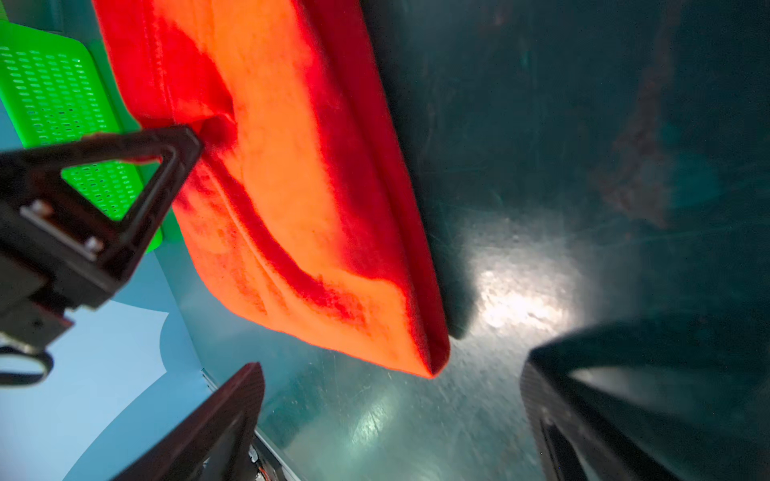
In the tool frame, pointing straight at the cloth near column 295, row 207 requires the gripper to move up.
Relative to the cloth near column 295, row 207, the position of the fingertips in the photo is lower.
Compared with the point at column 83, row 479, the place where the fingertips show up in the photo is higher.
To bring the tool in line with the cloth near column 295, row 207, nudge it left.
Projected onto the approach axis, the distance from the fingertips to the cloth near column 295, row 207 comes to 0.051 m.
